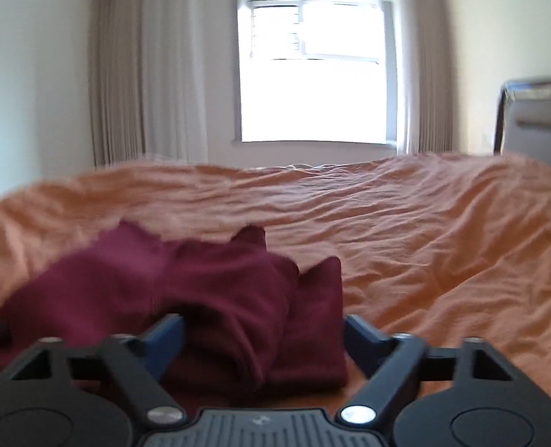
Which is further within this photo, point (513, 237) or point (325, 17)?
point (325, 17)

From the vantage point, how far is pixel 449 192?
0.569m

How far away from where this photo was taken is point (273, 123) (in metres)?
2.940

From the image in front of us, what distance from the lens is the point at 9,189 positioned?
164.4 centimetres

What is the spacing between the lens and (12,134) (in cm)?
163.3

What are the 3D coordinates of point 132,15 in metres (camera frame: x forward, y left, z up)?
(2.352, 1.271, 1.936)

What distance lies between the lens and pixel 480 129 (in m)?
1.935

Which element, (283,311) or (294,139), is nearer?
(283,311)

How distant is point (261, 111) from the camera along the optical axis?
2.925 m

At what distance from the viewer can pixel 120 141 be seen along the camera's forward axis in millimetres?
2667

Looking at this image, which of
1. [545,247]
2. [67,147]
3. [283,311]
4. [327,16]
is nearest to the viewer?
[283,311]

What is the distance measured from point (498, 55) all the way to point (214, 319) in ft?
7.509

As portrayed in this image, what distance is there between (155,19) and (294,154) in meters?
1.789

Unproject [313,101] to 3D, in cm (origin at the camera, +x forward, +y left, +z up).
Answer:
(289.4, -35.6, 113.5)

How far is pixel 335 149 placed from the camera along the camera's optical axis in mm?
2747

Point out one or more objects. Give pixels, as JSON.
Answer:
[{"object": "window", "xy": [316, 66]}]

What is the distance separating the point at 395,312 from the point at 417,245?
0.500ft

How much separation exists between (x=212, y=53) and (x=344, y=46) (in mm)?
1296
